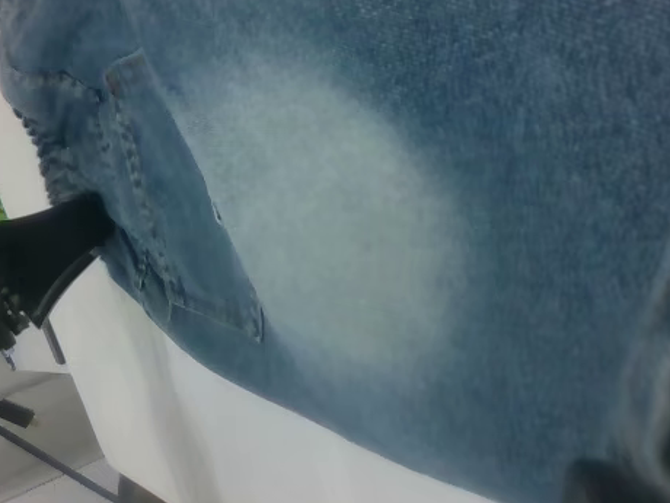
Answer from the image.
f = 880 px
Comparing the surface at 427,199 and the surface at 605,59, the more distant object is the surface at 427,199.
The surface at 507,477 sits 22 cm from the camera.
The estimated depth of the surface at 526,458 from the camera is 22 cm.
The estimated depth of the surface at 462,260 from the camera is 22 cm.
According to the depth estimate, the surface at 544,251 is 19 cm from the camera.
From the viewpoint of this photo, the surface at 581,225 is 18 cm away.
